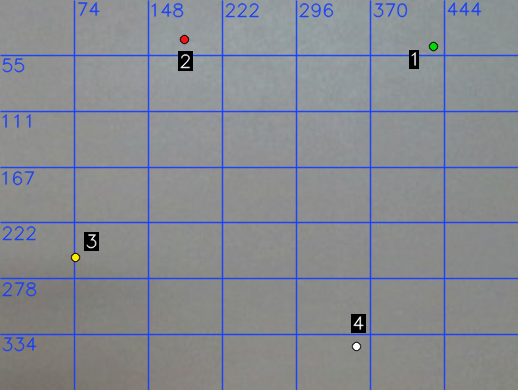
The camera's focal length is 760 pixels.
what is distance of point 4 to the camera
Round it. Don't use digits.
Sixty-nine centimetres
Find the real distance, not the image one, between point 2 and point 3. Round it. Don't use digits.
Twenty centimetres
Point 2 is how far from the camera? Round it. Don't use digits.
Sixty-five centimetres
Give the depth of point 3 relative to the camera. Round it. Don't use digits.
Sixty-four centimetres
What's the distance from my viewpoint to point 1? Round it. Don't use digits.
Sixty-eight centimetres
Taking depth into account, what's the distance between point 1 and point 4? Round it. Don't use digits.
Twenty-six centimetres
